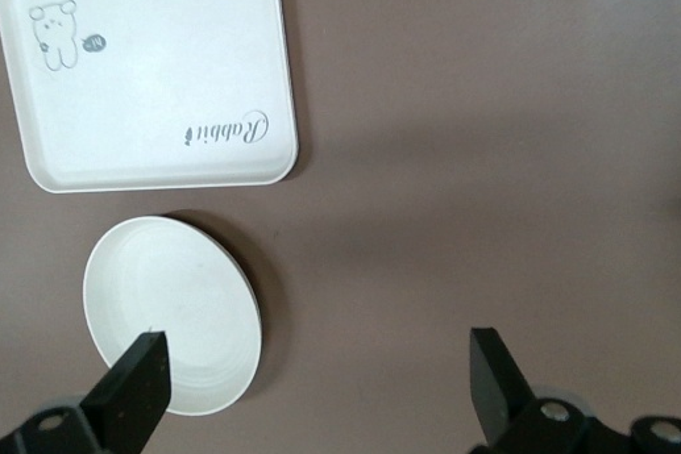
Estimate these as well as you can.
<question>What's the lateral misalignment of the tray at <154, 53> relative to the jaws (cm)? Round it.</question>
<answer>About 16cm to the left, I think.</answer>
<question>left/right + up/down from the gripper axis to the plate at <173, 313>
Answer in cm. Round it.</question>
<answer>You'd move 16cm to the left and 13cm down.</answer>
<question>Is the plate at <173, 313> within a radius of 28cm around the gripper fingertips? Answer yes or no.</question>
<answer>no</answer>
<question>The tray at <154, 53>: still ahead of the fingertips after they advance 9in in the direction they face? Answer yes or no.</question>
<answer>yes</answer>
